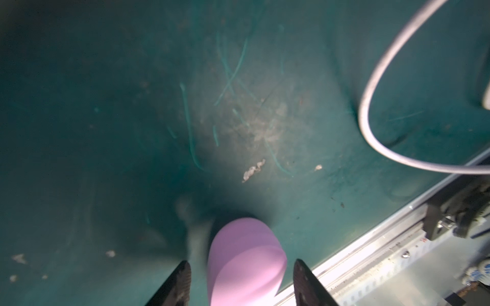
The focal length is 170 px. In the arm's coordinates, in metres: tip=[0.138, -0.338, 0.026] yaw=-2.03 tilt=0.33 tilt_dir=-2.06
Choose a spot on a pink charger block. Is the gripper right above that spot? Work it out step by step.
Pink charger block: at (247, 260)
Where the gripper would land: (241, 263)
Offset right in the picture ~ 0.000 m
Offset up in the picture ~ 0.013 m
Picture right, in the arm's axes = (cos(yaw), sin(yaw)) = (cos(-2.03), sin(-2.03)) = (-0.443, -0.896)
Picture up, in the arm's axes = (-sin(yaw), cos(yaw)) = (0.896, -0.443)
Move = offset right * picture right + offset up * picture up = 0.000 * (-0.443, -0.896) + 0.013 * (0.896, -0.443) = (0.012, -0.006) m
New position = tip + move = (0.138, -0.338) + (0.012, -0.006) = (0.150, -0.344) m
Length of the move = sqrt(0.012**2 + (-0.006)**2) = 0.013 m
Lined up (within 0.02 m)? 0.013 < 0.02, so yes
